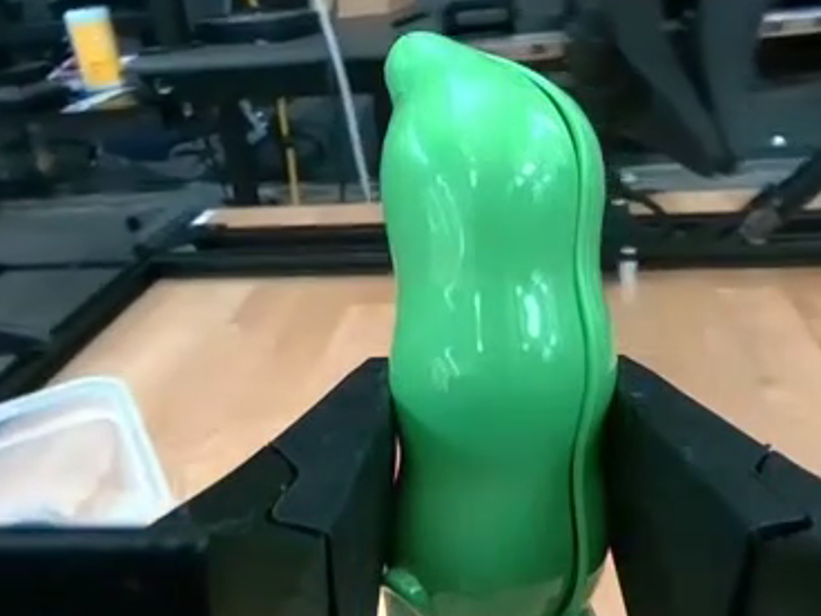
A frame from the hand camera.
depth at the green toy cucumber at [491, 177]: 3 in
